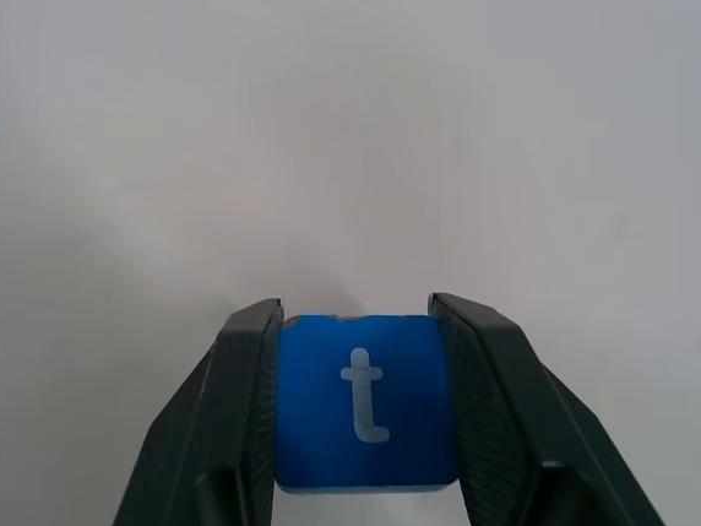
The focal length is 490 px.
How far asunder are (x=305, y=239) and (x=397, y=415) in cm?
6.3

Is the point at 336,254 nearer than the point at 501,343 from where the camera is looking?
No

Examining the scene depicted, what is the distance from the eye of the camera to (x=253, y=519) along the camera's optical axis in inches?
2.41

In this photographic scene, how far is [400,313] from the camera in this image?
12.0 cm

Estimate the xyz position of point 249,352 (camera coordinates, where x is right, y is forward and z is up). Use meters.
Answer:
(-0.015, 0.073, -0.014)

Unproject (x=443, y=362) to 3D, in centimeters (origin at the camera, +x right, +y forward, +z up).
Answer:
(1.7, 9.2, -1.9)

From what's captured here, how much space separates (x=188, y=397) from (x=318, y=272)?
65 millimetres

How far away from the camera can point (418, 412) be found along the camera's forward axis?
8.6cm

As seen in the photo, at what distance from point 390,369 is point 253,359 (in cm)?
2.9

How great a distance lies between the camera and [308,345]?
0.092 meters

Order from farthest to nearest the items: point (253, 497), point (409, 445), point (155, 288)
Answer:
point (155, 288) → point (409, 445) → point (253, 497)

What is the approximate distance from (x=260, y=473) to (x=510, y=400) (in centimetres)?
3.5

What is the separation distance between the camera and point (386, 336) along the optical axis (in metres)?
0.094

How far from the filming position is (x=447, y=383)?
0.291ft

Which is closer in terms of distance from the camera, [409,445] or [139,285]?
[409,445]

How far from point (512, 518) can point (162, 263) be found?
105 mm

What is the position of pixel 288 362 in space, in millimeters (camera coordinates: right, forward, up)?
(-12, 90, -19)

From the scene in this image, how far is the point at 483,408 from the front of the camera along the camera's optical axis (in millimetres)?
70

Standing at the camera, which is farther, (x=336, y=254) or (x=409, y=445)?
(x=336, y=254)

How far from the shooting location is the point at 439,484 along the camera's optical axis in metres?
0.080

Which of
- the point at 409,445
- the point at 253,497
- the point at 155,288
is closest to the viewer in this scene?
the point at 253,497

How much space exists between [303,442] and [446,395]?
0.089 feet

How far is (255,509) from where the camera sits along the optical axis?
62mm
